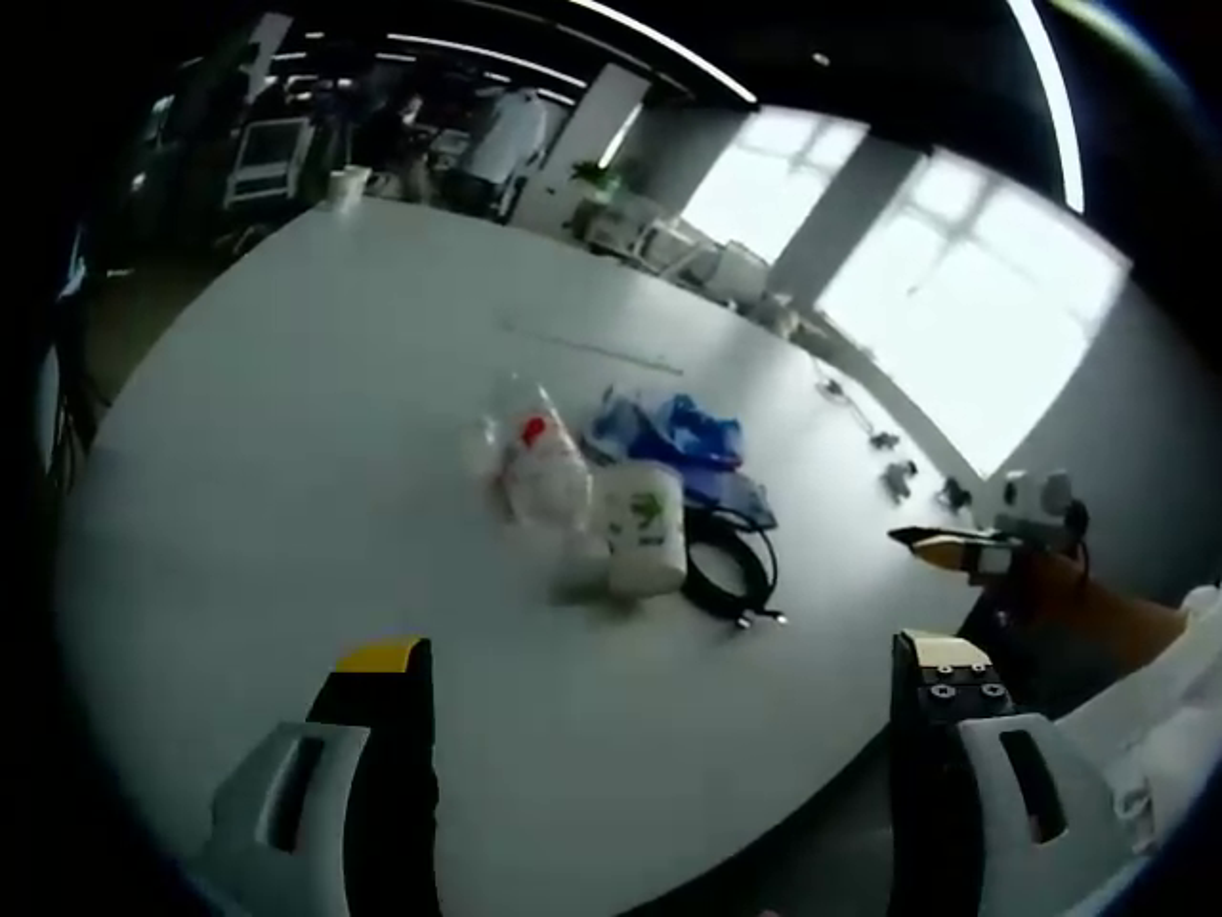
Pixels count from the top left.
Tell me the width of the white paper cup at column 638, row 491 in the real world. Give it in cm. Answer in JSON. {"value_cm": 5.2}
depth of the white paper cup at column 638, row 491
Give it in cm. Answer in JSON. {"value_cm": 27.8}
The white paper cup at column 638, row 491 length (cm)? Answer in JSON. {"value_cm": 9.6}
